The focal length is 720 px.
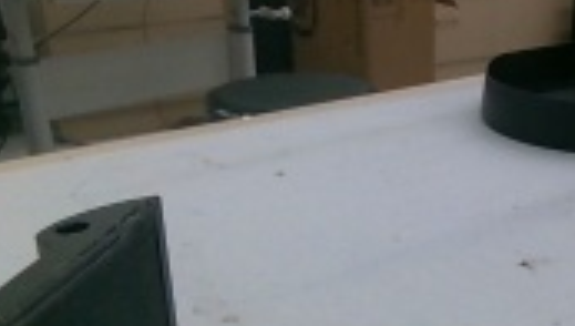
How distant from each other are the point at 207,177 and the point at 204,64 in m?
1.78

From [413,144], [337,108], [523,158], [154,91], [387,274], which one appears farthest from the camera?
[154,91]

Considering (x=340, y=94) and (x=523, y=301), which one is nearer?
(x=523, y=301)

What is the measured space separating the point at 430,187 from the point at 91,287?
29.2 cm

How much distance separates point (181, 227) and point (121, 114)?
1984mm

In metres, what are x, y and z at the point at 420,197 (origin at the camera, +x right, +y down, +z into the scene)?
(0.065, 0.017, 0.347)

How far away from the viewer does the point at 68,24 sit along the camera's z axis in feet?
7.54

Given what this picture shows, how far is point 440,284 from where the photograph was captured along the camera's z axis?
266 mm

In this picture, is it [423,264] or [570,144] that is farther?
[570,144]

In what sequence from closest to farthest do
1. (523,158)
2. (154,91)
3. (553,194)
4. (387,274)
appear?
(387,274)
(553,194)
(523,158)
(154,91)

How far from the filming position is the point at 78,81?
193.8 centimetres

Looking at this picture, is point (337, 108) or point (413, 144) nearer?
point (413, 144)

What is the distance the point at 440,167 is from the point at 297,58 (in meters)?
2.41

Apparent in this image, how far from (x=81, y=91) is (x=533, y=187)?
173.0 centimetres

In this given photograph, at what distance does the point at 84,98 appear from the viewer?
196.3 cm

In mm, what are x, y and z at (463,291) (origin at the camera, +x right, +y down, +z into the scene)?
(65, 48, 261)

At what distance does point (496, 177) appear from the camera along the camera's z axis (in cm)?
36.5

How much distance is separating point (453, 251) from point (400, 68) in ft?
7.20

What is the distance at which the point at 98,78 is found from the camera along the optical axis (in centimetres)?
196.8

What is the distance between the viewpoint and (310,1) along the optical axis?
258.0 cm

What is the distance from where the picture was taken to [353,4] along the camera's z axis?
235.3 cm

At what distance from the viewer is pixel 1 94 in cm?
262.3

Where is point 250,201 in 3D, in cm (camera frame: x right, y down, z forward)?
(-1.6, 1.9, 35.9)
